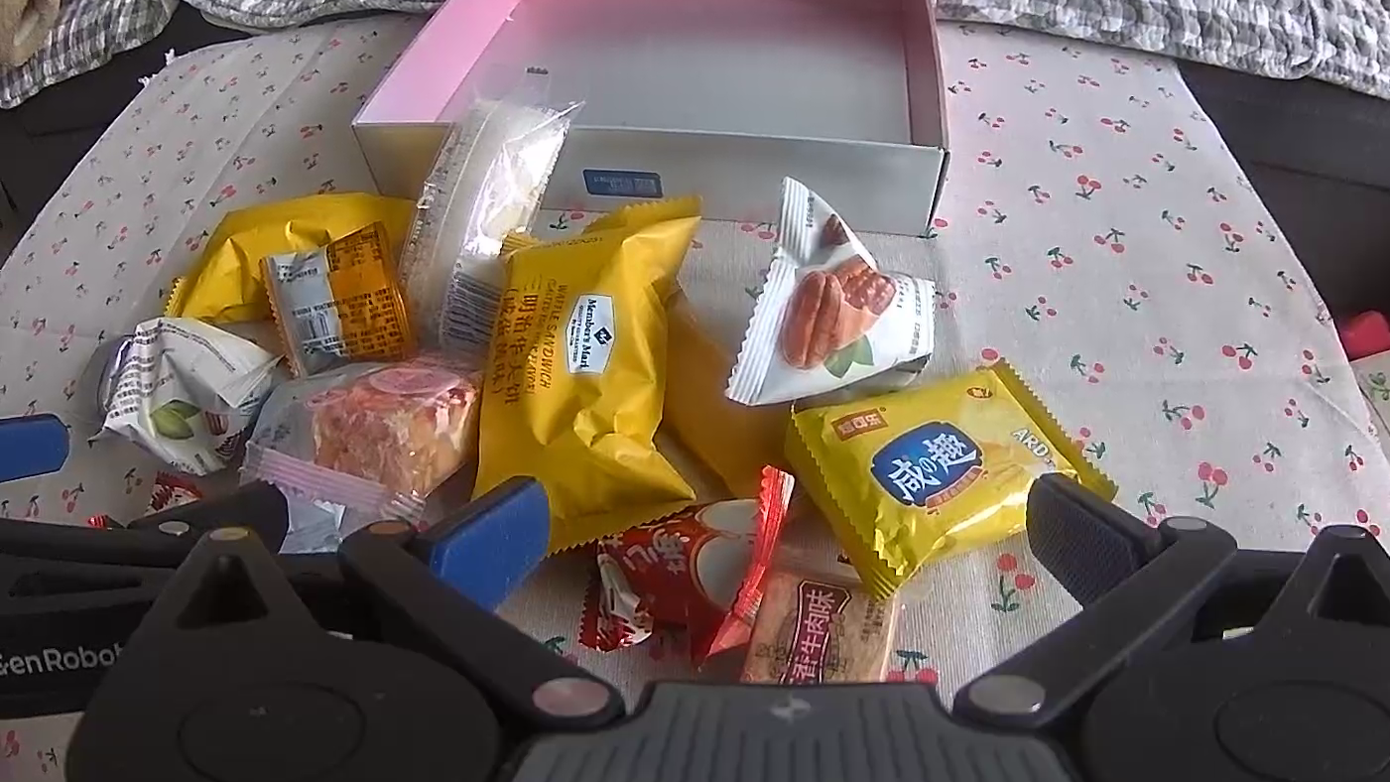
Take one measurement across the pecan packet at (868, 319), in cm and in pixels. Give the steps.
Real size ≈ 5.3 cm
Edge pixels: (762, 290), (933, 337)
Size in the image = √((933 − 762)² + (337 − 290)²) = 177 px
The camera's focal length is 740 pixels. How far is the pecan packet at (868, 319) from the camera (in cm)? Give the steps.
Depth = focal length × real size / size in the image = 740 × 5.3 / 177 = 22.2 cm
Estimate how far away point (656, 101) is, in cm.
35.1
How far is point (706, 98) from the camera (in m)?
0.355
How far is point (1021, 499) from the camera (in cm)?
19.2
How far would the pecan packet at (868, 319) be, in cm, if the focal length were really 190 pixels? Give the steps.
Depth = focal length × real size / size in the image = 190 × 5.3 / 177 = 5.7 cm
